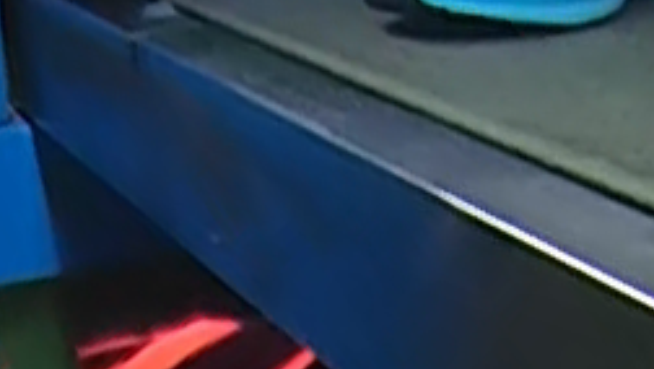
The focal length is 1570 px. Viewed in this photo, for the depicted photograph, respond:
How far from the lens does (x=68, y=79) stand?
34.36 inches

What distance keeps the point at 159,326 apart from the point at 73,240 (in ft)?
1.14

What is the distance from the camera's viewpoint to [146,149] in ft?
2.52

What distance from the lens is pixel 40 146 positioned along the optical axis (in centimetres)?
96.3

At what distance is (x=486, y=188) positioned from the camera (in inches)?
19.01

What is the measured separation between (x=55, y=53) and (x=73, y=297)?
235 mm

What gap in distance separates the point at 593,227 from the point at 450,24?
31.2 centimetres

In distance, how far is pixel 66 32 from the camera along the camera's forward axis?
864 mm

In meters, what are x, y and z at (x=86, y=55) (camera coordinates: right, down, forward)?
(-0.128, -0.068, 0.839)

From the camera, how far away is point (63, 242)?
3.308 ft

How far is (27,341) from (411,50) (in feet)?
1.58

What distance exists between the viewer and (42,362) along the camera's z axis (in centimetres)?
111.7

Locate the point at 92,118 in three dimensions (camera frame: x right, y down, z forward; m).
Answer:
(-0.126, -0.036, 0.848)

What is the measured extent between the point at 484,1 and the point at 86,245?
0.38m

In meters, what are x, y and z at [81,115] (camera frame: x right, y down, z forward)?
(-0.135, -0.038, 0.867)

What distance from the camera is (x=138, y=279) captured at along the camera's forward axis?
3.578ft

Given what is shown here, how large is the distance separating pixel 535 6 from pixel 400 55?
0.267 ft

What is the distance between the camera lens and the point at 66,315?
1084 millimetres
